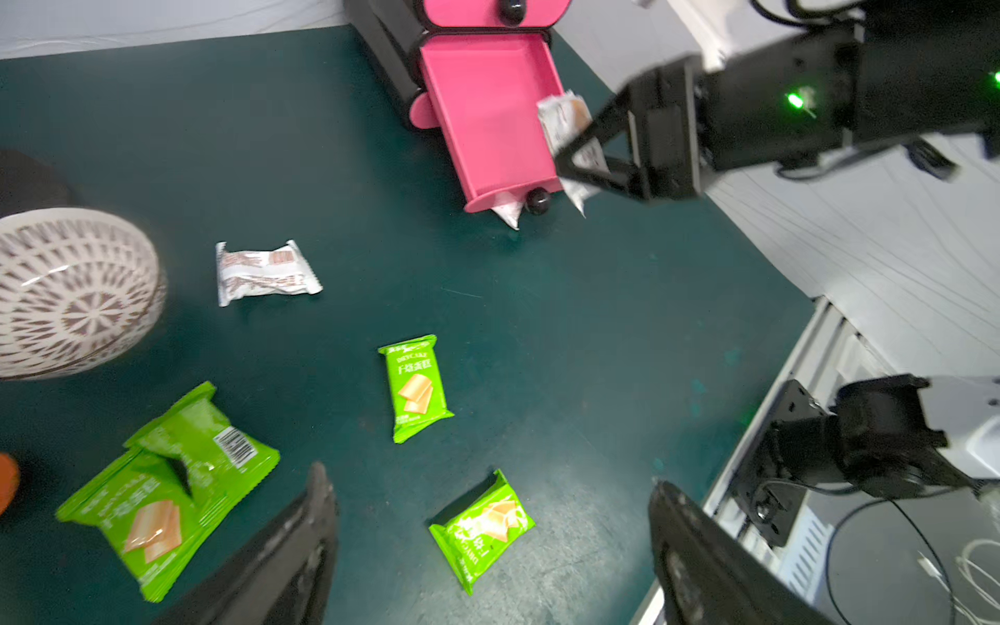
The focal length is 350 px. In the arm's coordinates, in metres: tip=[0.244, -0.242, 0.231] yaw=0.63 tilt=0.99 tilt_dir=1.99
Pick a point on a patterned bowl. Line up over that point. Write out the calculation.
Patterned bowl: pixel (81, 274)
Going straight down, the gripper lands at: (412, 501)
Error right in the picture ≈ -0.260 m
Error up in the picture ≈ 0.141 m
Picture right, in the arm's axes = (cos(yaw), sin(yaw)) = (cos(0.63), sin(0.63)) = (0.808, 0.589)
Picture up, in the arm's axes = (-sin(yaw), cos(yaw)) = (-0.589, 0.808)
Move = error right × picture right + error up × picture up = -0.260 × (0.808, 0.589) + 0.141 × (-0.589, 0.808) = (-0.293, -0.039) m
Target = tip + move = (0.244, -0.242) + (-0.293, -0.039) = (-0.049, -0.281) m
Length of the move = √((-0.293)² + (-0.039)²) = 0.296 m
Lined up to begin with (within 0.02 m)? 0.296 ≥ 0.02, so no
